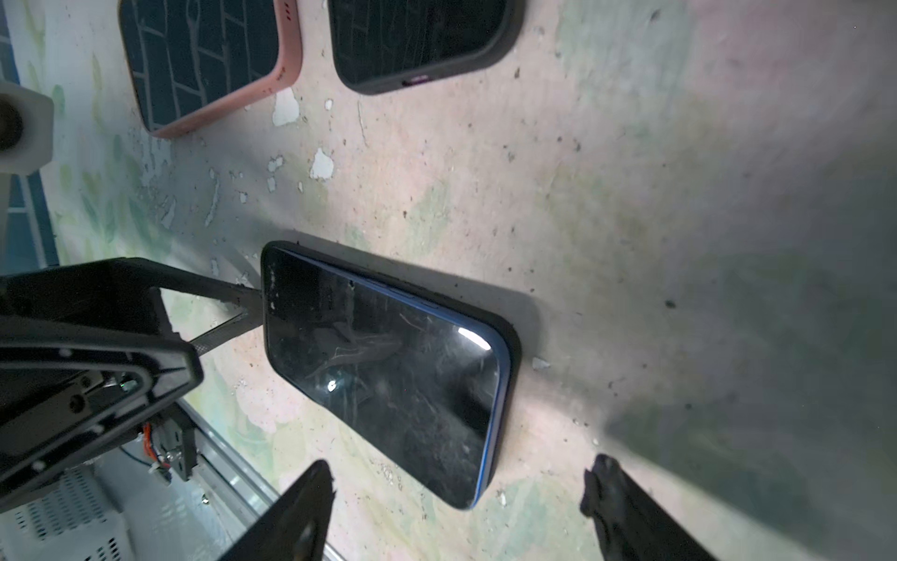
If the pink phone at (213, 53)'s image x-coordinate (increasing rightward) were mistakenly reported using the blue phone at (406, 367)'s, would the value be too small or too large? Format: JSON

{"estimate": "too large"}

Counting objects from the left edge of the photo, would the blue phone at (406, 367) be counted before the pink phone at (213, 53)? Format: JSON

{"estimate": "no"}

